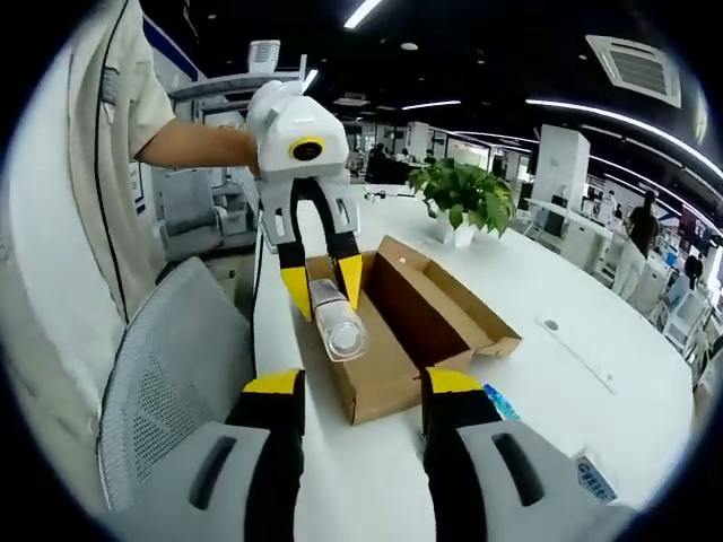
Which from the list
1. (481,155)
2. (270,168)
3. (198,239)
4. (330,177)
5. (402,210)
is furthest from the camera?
(481,155)

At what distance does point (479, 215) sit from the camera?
0.65m

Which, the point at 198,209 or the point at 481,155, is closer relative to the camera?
the point at 198,209

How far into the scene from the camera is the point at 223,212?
5.549ft

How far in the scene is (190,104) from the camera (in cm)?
203.0

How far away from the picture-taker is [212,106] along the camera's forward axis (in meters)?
2.42

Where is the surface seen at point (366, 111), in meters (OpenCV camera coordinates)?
(0.103, -4.359, 5.646)

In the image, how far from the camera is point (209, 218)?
1626mm

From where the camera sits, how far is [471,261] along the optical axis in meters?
0.68

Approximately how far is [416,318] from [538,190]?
5656 mm

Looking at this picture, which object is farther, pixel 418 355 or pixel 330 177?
pixel 418 355

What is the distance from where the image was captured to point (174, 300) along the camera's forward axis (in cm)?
22.4

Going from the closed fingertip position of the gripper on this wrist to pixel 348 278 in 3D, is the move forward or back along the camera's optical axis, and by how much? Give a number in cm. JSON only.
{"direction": "forward", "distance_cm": 7.0}

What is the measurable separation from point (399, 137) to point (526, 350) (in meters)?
6.87

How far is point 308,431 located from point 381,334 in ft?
0.68

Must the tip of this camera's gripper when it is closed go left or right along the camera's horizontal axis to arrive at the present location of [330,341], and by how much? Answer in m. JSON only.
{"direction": "left", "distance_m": 0.031}

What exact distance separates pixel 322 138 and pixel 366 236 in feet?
2.15

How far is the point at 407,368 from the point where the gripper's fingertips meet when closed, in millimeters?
234

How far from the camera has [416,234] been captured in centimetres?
85.3

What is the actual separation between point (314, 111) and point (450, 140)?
691.0 centimetres

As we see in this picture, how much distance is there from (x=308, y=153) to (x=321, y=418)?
0.960ft

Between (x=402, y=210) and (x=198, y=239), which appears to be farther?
(x=198, y=239)

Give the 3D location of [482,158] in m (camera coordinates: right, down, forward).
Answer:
(3.289, -2.969, 5.449)

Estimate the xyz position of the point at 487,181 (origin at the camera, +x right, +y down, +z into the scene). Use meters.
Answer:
(0.389, -0.268, 0.637)

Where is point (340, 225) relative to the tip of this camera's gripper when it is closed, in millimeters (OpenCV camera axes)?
(-31, -91, 76)

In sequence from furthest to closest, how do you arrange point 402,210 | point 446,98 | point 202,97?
1. point 446,98
2. point 202,97
3. point 402,210

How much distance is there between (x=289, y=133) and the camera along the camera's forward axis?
141mm
